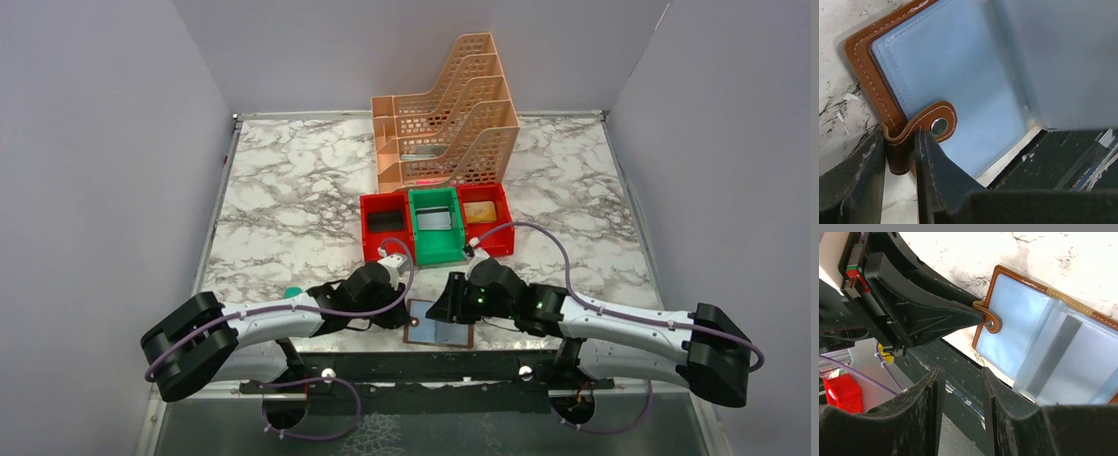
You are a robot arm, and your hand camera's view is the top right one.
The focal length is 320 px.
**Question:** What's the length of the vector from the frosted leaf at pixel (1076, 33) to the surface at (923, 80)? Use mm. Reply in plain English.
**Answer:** Close to 74 mm.

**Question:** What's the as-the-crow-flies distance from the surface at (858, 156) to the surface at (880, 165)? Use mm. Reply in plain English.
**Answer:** About 20 mm, straight-line.

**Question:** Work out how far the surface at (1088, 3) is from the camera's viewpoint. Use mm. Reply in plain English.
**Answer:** I'd estimate 149 mm.

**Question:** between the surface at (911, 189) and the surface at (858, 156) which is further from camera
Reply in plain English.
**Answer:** The surface at (911, 189) is deeper.

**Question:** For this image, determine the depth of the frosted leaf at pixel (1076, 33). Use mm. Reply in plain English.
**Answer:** That's 156 mm.

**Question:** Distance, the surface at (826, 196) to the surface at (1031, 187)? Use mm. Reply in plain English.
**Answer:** approx 178 mm

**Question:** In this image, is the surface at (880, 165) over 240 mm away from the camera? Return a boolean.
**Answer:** False

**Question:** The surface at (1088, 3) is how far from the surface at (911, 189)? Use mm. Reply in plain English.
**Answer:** Best guess: 122 mm.

